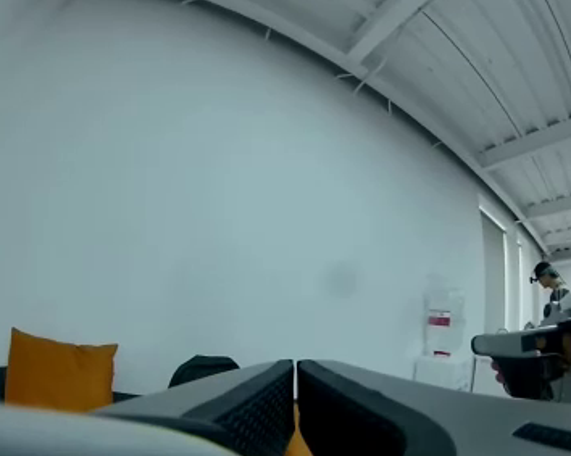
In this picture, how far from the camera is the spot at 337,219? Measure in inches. 51.8 inches
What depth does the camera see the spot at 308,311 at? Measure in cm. 111.0 centimeters
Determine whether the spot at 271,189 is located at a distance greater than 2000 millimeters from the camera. No
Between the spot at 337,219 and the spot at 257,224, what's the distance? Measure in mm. 472 millimeters
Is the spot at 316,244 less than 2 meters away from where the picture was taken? Yes
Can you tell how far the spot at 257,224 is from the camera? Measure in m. 1.091 meters
